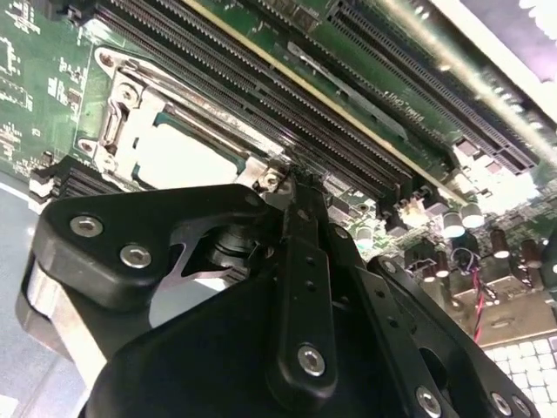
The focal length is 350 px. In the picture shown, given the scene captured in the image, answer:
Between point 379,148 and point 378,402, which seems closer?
point 378,402

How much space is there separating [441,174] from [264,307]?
9.1 centimetres

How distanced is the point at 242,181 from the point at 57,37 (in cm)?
9.1

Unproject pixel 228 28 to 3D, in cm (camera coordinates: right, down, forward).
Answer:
(-1.5, -5.6, 10.7)

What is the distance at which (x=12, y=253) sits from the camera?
18.8 cm

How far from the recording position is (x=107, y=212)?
0.077m

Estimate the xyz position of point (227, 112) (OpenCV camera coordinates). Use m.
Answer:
(-0.020, -0.038, 0.138)

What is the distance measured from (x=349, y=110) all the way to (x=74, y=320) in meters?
0.103

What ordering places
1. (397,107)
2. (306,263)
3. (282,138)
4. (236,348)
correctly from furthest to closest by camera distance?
1. (282,138)
2. (397,107)
3. (306,263)
4. (236,348)

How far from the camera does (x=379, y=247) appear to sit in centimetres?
18.4

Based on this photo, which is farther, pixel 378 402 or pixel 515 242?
pixel 515 242

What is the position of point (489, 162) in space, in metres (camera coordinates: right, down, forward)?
(0.082, -0.017, 0.132)

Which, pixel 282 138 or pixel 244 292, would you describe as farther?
pixel 282 138

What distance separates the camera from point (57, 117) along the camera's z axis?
161 mm

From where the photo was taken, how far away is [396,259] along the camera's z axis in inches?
7.31

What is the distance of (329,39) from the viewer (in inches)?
4.37

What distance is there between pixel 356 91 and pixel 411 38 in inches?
0.96

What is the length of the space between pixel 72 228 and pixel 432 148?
121 millimetres

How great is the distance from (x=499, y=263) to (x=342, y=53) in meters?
0.124

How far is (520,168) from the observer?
121 millimetres

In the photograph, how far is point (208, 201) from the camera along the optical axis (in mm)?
101

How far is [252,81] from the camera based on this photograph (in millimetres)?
125

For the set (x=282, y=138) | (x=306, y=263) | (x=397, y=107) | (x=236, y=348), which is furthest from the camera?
(x=282, y=138)
